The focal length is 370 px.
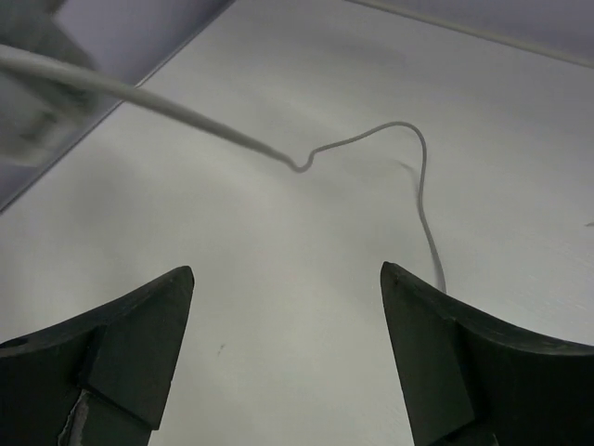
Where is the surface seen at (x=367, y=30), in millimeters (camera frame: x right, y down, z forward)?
(100, -287, 535)

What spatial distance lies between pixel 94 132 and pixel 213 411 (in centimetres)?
47.7

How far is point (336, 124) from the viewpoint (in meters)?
0.47

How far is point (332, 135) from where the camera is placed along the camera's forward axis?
46.2 cm

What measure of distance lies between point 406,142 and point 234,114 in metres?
0.24

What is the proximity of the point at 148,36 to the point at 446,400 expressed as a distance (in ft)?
2.36

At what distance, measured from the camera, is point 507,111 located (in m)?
0.41

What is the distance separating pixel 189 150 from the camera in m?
0.51

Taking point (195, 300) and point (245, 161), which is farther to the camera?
point (245, 161)

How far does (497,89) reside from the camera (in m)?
0.43

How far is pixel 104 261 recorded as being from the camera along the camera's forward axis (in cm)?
46.2

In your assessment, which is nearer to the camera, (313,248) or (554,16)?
(313,248)

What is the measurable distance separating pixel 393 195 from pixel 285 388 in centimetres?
22.7

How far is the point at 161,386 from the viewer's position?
0.12 meters

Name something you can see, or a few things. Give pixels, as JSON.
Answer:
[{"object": "thin grey cable", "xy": [422, 177]}]

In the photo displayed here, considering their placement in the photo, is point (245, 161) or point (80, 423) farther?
point (245, 161)

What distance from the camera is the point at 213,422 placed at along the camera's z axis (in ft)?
1.12

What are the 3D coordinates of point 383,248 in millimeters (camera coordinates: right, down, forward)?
(87, 23, 378)
